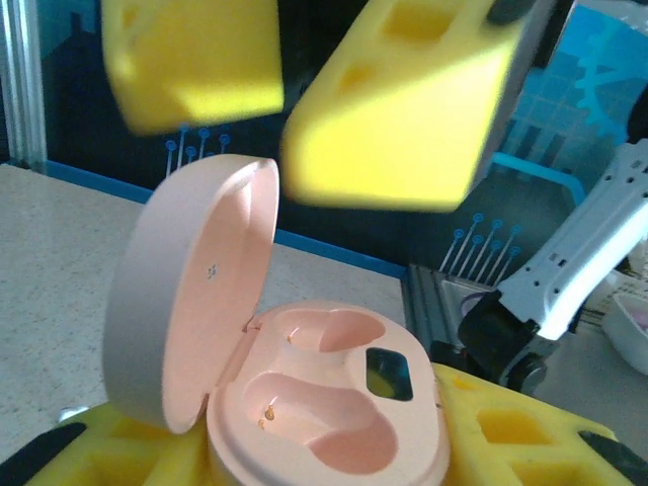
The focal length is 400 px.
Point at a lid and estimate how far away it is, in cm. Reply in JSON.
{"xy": [180, 227], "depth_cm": 4.7}
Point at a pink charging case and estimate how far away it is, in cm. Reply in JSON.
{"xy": [275, 377], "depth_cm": 6.6}
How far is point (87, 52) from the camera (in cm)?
63.0
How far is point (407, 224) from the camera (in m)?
0.710
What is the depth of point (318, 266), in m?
0.653
